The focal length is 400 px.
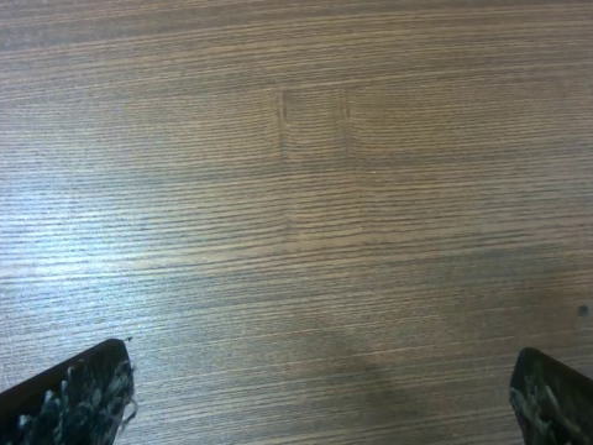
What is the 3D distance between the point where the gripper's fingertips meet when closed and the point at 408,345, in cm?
12.2

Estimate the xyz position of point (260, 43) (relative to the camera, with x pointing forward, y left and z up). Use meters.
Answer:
(0.240, 0.021, 0.106)

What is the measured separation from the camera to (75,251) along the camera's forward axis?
0.22 meters

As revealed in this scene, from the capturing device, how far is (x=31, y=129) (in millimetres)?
231

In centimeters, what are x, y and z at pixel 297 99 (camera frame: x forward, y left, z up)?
(23.2, -0.1, 7.1)

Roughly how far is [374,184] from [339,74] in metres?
0.07

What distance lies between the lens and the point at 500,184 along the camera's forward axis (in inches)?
8.62

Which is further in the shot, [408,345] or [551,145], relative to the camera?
[551,145]

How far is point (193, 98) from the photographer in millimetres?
233

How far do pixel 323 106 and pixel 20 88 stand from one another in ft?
0.56

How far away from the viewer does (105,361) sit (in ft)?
0.29

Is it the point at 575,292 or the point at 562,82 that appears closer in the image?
the point at 575,292

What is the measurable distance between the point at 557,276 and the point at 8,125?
1.029 feet

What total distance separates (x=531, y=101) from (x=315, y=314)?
17.9cm

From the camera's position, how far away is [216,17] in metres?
0.24

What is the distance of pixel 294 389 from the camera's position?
0.20 meters

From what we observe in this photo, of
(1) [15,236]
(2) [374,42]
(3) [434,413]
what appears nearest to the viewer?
(3) [434,413]

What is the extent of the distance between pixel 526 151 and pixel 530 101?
0.03 metres

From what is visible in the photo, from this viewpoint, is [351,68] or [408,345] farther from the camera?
[351,68]

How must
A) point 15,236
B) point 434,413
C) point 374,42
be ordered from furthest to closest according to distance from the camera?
point 374,42 > point 15,236 > point 434,413

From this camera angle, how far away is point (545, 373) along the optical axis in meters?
0.08

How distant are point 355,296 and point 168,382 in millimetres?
102

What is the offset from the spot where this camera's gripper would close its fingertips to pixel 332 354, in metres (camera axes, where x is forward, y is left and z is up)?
(0.107, -0.012, -0.033)

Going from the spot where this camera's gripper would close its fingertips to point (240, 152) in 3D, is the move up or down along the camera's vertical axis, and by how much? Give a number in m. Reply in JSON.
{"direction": "up", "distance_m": 0.073}

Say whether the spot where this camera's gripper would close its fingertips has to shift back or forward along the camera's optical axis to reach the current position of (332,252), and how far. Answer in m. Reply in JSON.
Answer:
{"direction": "forward", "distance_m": 0.118}

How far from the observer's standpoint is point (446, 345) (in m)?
0.20

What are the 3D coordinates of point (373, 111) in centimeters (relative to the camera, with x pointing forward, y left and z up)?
(22.9, -4.5, 6.4)
